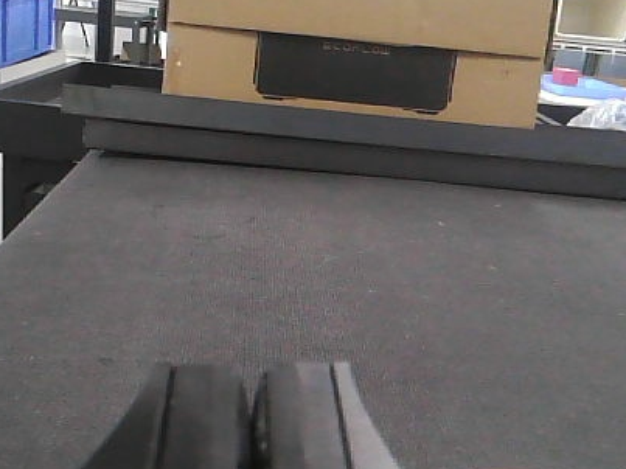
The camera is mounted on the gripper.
Give me the range from the camera to the cardboard box near (364, 13).

Roughly 0.902 metres.

Estimate the camera's range to the dark table mat near (379, 277).

Roughly 0.647 metres.

How far back from the lens is the spot at (497, 182)?

Roughly 0.957 metres.

I need to know if the spot at (390, 100) is closer than 2 metres to the camera. Write 1 for yes and 0 for no.

1

Next: the spot at (435, 317) or the spot at (448, 98), which is closer to the camera?

The spot at (435, 317).

How far does the spot at (253, 340) lie from the point of view of this shot?

Roughly 0.515 metres.

Please compute the straight-line distance between the dark table mat near (379, 277) and the spot at (340, 22).

Roughly 0.384 metres.

